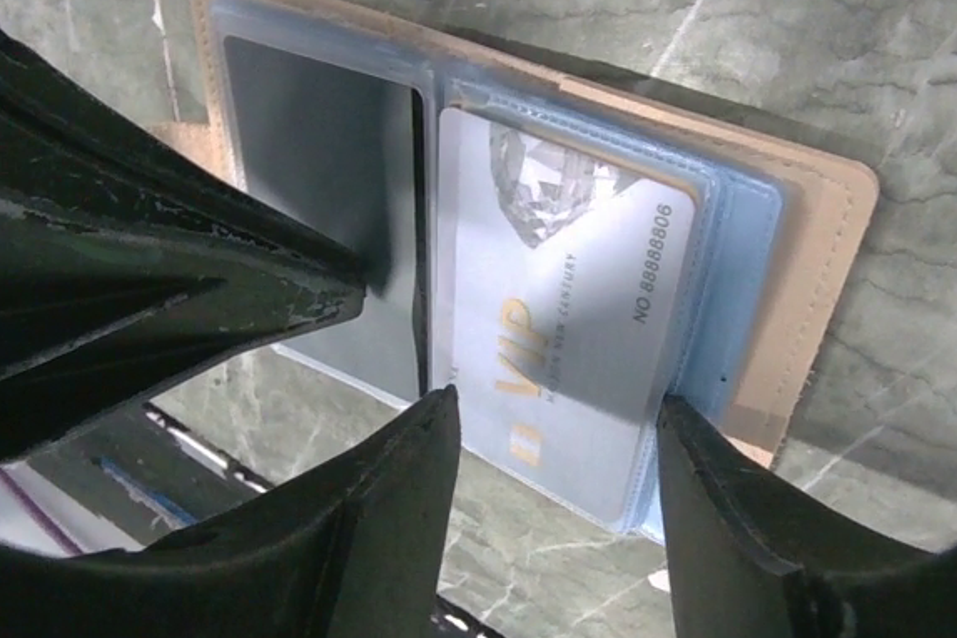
### Check whether the white credit card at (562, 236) sits less than 10 mm away from the jaw tips. Answer yes or no.
No.

